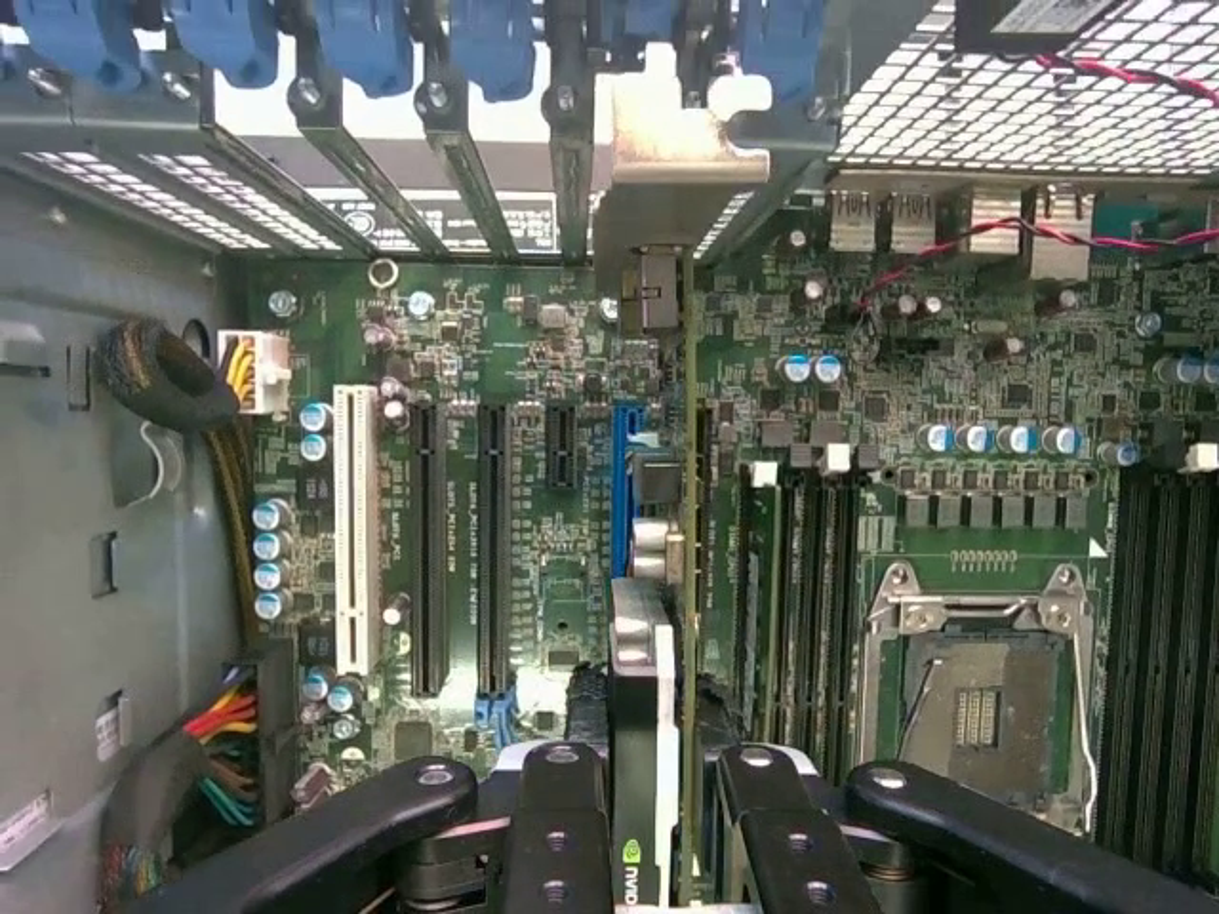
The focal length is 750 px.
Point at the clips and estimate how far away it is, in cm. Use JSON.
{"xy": [362, 37], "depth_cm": 10.5}
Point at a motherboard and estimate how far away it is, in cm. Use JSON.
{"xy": [513, 343], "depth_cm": 23.0}
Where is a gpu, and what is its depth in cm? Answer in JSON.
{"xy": [648, 665], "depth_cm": 13.0}
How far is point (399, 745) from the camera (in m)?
0.24
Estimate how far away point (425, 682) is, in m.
0.23
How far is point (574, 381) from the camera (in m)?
0.23
